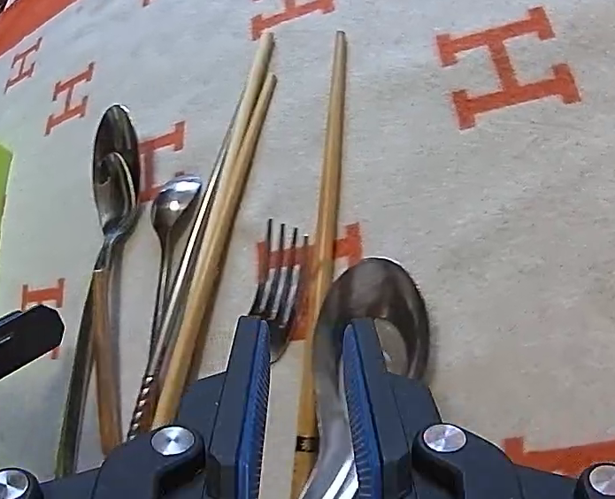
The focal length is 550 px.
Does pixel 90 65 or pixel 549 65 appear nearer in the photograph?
pixel 549 65

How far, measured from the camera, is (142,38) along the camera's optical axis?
0.31 metres

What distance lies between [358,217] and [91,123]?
198 millimetres

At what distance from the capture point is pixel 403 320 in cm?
16.5

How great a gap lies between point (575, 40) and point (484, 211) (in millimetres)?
74

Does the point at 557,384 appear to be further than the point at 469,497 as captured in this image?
Yes

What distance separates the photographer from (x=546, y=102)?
172mm

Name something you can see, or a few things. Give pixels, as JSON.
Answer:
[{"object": "plain steel spoon", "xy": [332, 341]}]

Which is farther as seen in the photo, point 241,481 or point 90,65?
point 90,65

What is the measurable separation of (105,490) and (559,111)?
6.81 inches

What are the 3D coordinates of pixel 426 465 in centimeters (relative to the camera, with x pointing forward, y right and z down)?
(7.9, 1.8, 3.4)

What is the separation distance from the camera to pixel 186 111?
0.863 ft

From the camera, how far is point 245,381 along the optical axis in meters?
0.10

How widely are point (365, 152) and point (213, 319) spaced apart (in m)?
0.09

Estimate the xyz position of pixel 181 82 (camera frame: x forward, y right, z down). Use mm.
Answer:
(272, -67, -88)

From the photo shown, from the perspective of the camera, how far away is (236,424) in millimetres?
87

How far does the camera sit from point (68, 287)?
0.28 metres

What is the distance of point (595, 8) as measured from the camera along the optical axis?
168mm
